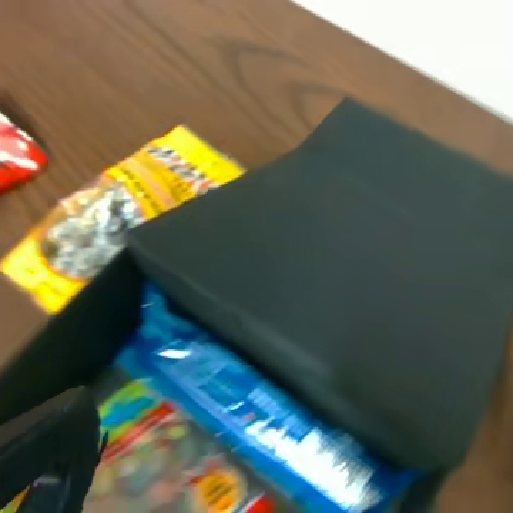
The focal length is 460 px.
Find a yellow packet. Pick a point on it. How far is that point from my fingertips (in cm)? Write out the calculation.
Where the fingertips would meet: at (316, 424), depth ≈ 9.5 cm
Yellow packet: at (177, 168), depth ≈ 32.7 cm
Forward = object depth - fingertip depth = 32.7 - 9.5 = 23.2 cm
Right of the fingertips ≈ -9.9 cm
Down from the fingertips ≈ -9.5 cm
Total distance = sqrt(forward^2 + right^2 + down^2) = sqrt(23.2^2 + (-9.9)^2 + (-9.5)^2) = 27.0 cm
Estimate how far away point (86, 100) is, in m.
0.406
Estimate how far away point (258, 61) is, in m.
0.437
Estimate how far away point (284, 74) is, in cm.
42.9
